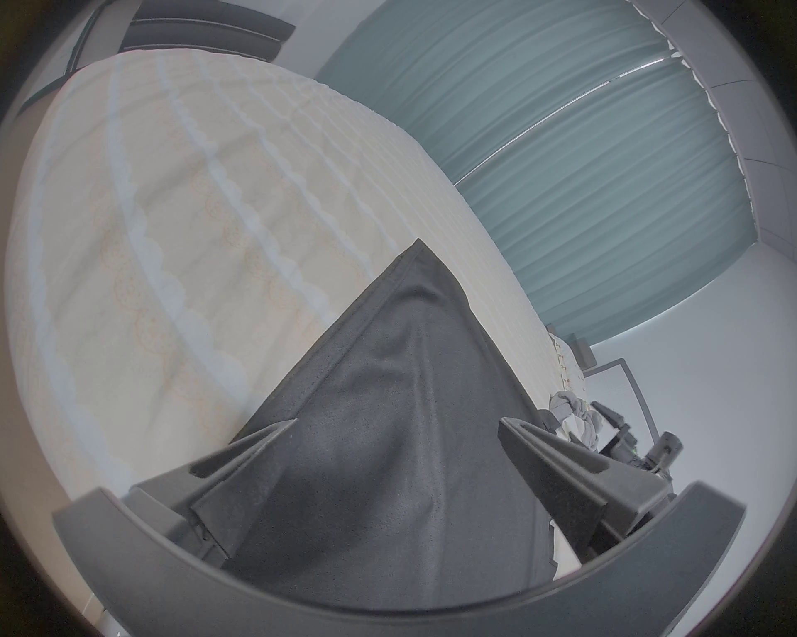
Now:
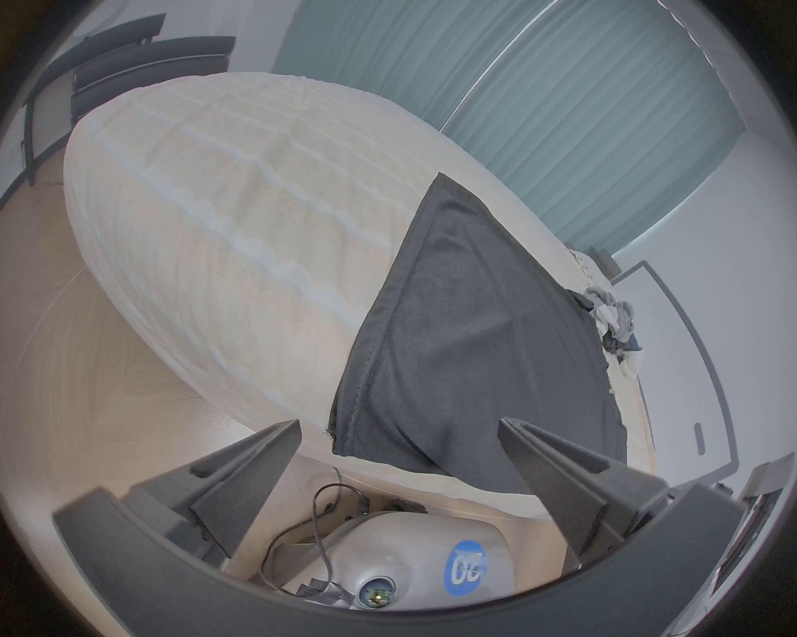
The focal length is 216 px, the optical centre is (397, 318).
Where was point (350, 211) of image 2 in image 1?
[211, 309]
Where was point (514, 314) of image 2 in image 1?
[441, 478]
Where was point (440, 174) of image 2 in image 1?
[418, 242]
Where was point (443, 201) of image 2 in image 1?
[403, 286]
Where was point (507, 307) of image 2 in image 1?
[433, 470]
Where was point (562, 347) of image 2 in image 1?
[501, 496]
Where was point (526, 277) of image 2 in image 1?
[486, 401]
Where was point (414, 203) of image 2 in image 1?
[349, 290]
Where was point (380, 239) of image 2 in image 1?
[236, 373]
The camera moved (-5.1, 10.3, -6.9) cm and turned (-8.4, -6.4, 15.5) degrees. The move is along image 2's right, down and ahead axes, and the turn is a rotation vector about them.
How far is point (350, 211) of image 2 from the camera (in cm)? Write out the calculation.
Same point in image 1: (211, 309)
Lens distortion: too large to triangulate
Estimated depth: about 17.9 cm
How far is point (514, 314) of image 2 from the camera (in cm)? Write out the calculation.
Same point in image 1: (441, 478)
Lens distortion: too large to triangulate
Estimated depth: about 24.0 cm
